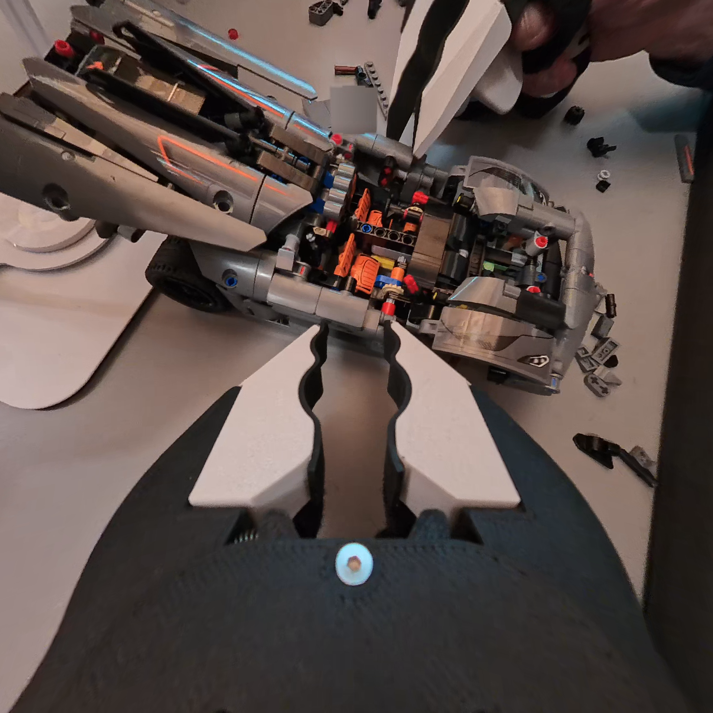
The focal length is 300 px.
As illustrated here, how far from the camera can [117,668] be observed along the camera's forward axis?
3.9cm

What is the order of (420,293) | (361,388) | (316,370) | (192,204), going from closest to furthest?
(316,370) → (192,204) → (420,293) → (361,388)

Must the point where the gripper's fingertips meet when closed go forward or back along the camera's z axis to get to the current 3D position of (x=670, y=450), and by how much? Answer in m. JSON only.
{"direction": "forward", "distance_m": 0.020}

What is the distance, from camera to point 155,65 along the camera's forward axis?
0.412 feet

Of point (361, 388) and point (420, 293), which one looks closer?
point (420, 293)

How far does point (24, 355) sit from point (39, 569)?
11.6 cm

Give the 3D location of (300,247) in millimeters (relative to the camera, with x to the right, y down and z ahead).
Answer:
(-29, -57, 156)

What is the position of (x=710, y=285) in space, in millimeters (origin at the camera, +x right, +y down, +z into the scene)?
(230, -46, 194)

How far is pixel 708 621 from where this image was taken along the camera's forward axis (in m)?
0.138

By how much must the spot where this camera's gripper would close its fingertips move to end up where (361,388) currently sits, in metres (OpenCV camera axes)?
(0.003, 0.035, 0.031)

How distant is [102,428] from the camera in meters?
0.169

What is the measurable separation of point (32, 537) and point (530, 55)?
375 millimetres

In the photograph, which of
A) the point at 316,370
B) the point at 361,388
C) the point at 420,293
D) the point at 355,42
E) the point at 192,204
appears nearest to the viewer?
the point at 316,370

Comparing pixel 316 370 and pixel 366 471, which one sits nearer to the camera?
pixel 316 370

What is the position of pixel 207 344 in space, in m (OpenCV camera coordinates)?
(-0.093, -0.007, 0.186)

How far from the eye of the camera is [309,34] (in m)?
0.269

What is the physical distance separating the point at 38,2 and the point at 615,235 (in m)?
0.528

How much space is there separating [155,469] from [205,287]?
11.8cm

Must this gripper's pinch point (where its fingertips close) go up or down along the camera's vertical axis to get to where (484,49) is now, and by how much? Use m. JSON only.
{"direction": "up", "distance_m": 0.132}

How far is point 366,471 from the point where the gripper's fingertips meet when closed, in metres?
0.082

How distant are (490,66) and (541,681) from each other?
0.777 ft

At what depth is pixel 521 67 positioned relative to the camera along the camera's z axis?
172mm

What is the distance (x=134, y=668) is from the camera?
0.128ft

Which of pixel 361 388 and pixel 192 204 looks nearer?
pixel 192 204

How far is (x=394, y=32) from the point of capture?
10.81 inches

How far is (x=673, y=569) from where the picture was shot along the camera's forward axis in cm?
15.1

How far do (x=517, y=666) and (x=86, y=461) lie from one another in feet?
0.691
